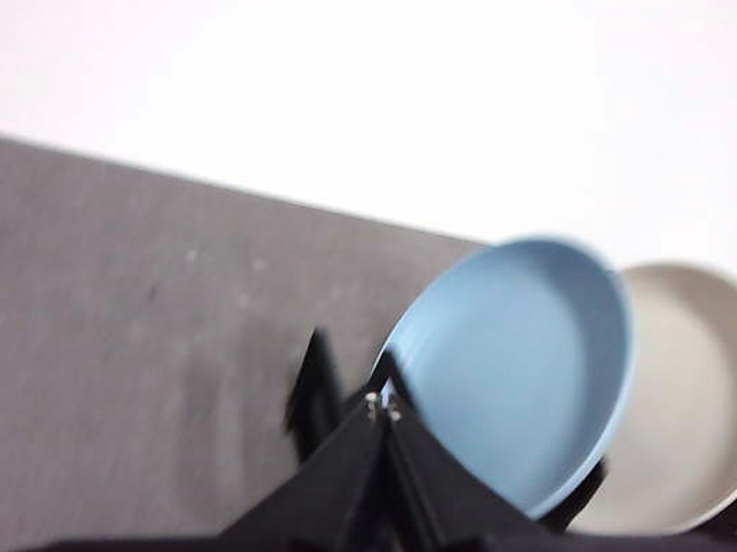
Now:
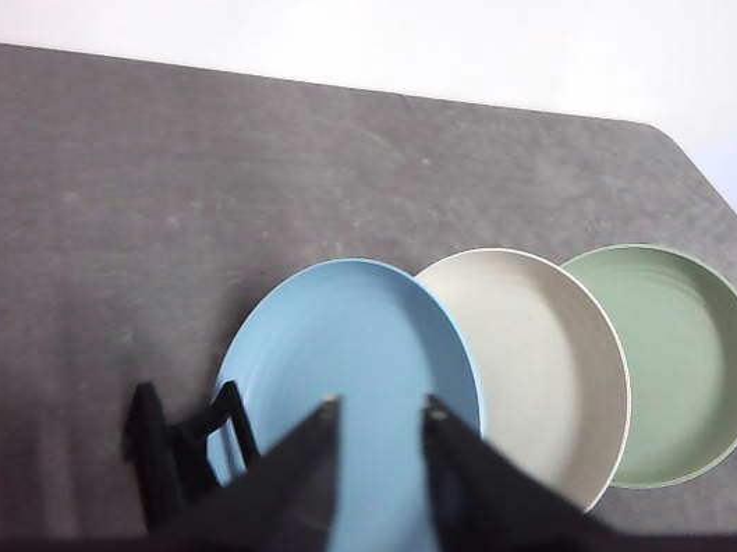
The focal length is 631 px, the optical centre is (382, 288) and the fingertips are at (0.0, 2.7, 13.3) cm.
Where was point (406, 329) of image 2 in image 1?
[563, 308]
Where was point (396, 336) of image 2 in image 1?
[553, 315]
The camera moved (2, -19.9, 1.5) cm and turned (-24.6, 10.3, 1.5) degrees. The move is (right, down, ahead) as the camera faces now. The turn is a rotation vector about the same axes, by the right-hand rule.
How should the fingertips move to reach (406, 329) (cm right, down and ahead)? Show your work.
In image 1: (563, 308)
Lens distortion: small
Corrected for the turn = (563, 308) rotated by (24.6, -10.3, -1.5) degrees = (450, 23)
Parallax in y = 23 − 329 = -306 px
Pixels from centre = 23 − 288 = -265 px
Depth = (focal length × move down − pixels from centre × move ahead) / parallax = (631 × (-19.9) − (-265) × 1.5) / (-306) = (-12556.9 − (-397.5)) / (-306) = -12159.4 / (-306) = 39.7 cm
Right of the camera = (x − centre x) × depth / focal length = (406 − 382) × 39.7 / 631 = 1.5 cm
Down from the camera = (y − centre y) × depth / focal length = (329 − 288) × 39.7 / 631 = 2.6 cm
From the fingertips = (right, down, depth) − fingertips = (1.5, 2.6, 39.7) − (0.0, 2.7, 13.3) = (1.5, -0.1, 26.4) cm
Between the fingers? no
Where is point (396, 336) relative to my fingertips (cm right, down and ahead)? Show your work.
In image 1: (553, 315)
Lens distortion: small
Corrected for the turn = (553, 315) rotated by (24.6, -10.3, -1.5) degrees = (440, 31)
Parallax in y = 31 − 336 = -305 px
Pixels from centre = 31 − 288 = -257 px
Depth = (focal length × move down − pixels from centre × move ahead) / parallax = (631 × (-19.9) − (-257) × 1.5) / (-305) = (-12556.9 − (-385.5)) / (-305) = -12171.4 / (-305) = 39.9 cm
Right of the camera = (x − centre x) × depth / focal length = (396 − 382) × 39.9 / 631 = 0.9 cm
Down from the camera = (y − centre y) × depth / focal length = (336 − 288) × 39.9 / 631 = 3.0 cm
From the fingertips = (right, down, depth) − fingertips = (0.9, 3.0, 39.9) − (0.0, 2.7, 13.3) = (0.9, 0.3, 26.6) cm
Between the fingers? no
